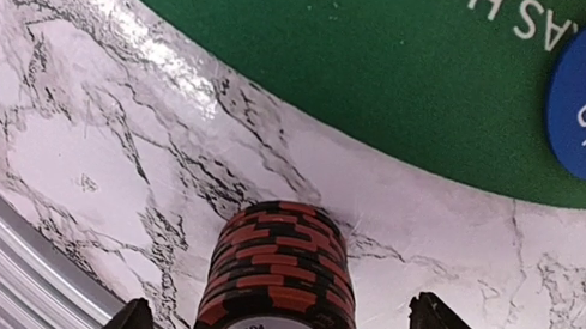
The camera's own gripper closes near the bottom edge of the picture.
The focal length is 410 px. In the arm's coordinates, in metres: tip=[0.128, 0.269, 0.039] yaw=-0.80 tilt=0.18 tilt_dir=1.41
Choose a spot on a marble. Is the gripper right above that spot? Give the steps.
Marble: pixel (122, 139)
Spot straight below the gripper: (283, 321)
Offset right in the image ≈ -0.049 m
Offset up in the image ≈ 0.036 m
Image right, in the arm's axes = (cos(yaw), sin(yaw)) = (cos(-0.80), sin(-0.80)) = (0.697, -0.717)
Image up, in the arm's axes = (-sin(yaw), cos(yaw)) = (0.717, 0.697)
Move = offset right × image right + offset up × image up = -0.049 × (0.697, -0.717) + 0.036 × (0.717, 0.697) = (-0.008, 0.060) m
Target = tip + move = (0.128, 0.269) + (-0.008, 0.060) = (0.120, 0.329) m
Length of the move = √((-0.008)² + 0.060²) = 0.061 m
Lined up (within 0.02 m)? 0.061 ≥ 0.02, so no
